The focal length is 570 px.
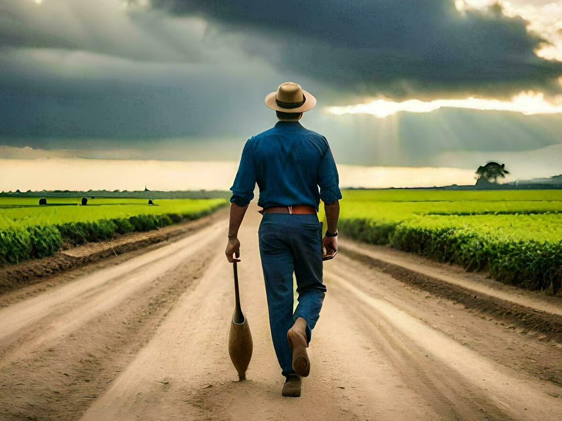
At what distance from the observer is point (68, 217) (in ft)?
65.6

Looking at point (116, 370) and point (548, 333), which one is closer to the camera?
point (116, 370)

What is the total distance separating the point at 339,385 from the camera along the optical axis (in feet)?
16.5

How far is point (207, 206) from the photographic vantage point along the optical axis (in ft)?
190

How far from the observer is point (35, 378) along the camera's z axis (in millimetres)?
5469

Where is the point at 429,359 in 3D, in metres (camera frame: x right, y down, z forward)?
(1.55, 1.56, 5.98)

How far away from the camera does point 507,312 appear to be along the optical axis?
8612 mm

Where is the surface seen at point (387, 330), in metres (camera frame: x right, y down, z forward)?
(1.36, 1.53, 7.31)

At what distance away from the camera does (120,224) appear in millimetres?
24145

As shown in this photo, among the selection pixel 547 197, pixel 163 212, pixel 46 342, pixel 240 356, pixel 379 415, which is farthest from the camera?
pixel 547 197

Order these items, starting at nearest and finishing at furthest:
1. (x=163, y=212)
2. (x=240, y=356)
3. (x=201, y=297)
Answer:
1. (x=240, y=356)
2. (x=201, y=297)
3. (x=163, y=212)

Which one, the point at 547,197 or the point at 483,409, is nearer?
the point at 483,409

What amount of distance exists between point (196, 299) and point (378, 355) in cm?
439

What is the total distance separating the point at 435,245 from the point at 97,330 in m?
10.2

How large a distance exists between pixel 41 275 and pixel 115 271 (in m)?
1.67

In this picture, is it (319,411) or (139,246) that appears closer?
(319,411)

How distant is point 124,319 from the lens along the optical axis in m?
8.19

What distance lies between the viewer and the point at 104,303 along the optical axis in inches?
369

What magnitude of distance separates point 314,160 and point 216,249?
15.3m

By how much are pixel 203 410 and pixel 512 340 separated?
14.8 feet

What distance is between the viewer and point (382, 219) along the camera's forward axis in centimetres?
2147

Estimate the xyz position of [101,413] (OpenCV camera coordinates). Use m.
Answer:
(-1.40, 1.59, 4.53)

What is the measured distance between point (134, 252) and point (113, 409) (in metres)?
15.1
